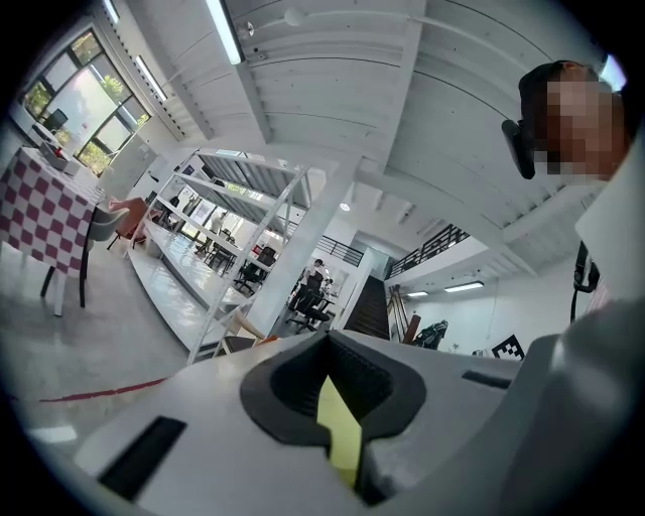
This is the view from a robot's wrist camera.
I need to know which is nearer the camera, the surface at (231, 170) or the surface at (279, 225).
the surface at (279, 225)
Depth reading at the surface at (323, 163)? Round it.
Around 2.0 m.
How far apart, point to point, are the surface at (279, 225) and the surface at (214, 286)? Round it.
Close to 0.9 m.
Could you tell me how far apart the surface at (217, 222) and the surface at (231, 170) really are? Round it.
Straight line: 5.5 m.
